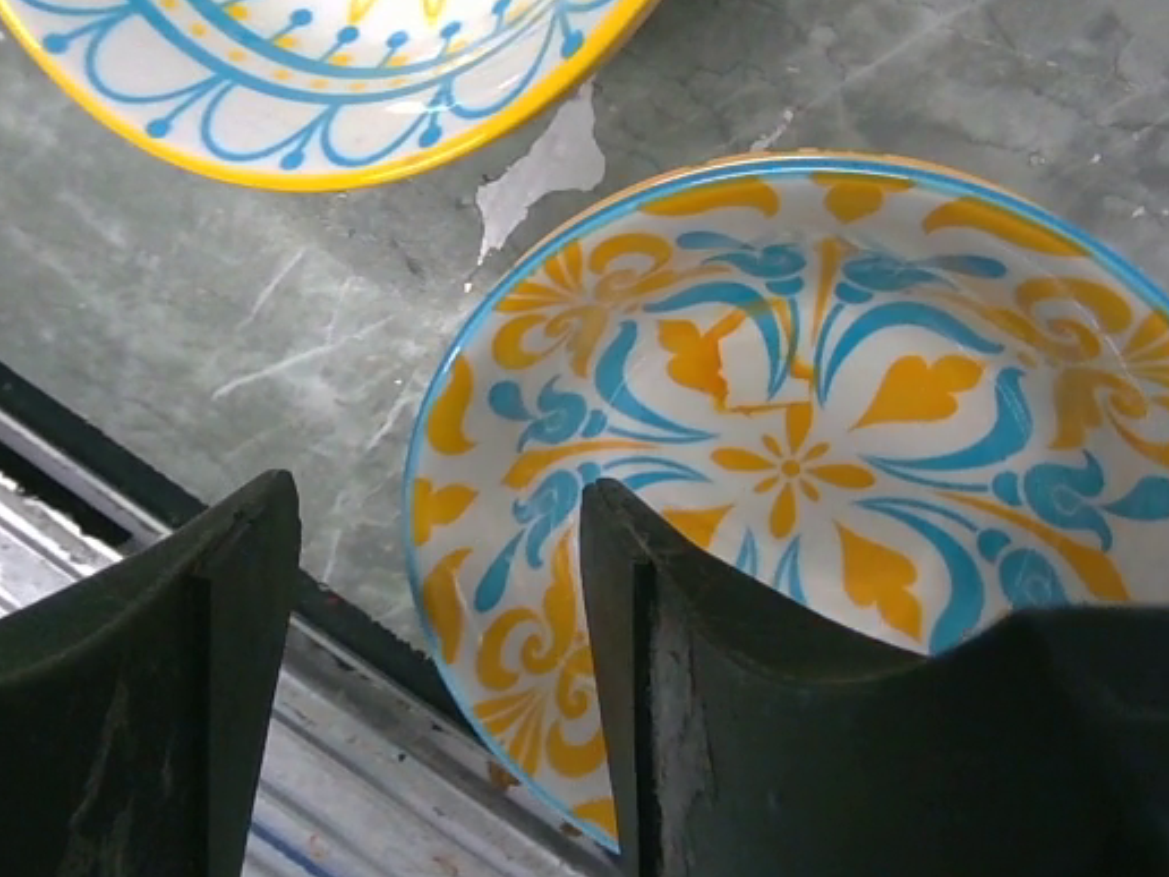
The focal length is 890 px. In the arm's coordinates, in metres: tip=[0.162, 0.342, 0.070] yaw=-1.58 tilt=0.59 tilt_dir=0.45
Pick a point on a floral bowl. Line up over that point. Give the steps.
Floral bowl: pixel (891, 390)
Going straight down, the gripper lands at: (453, 486)
Gap right in the picture ≈ 0.071 m
Gap up in the picture ≈ 0.012 m
Picture right, in the arm's axes = (cos(yaw), sin(yaw)) = (cos(-1.58), sin(-1.58)) = (-0.009, -1.000)
Picture up, in the arm's axes = (-sin(yaw), cos(yaw)) = (1.000, -0.009)
Move = gap right × picture right + gap up × picture up = 0.071 × (-0.009, -1.000) + 0.012 × (1.000, -0.009) = (0.011, -0.071) m
New position = tip + move = (0.162, 0.342) + (0.011, -0.071) = (0.173, 0.271) m
Length of the move = √(0.011² + (-0.071)²) = 0.072 m
Lined up before moving (within 0.02 m)? 0.072 ≥ 0.02, so no
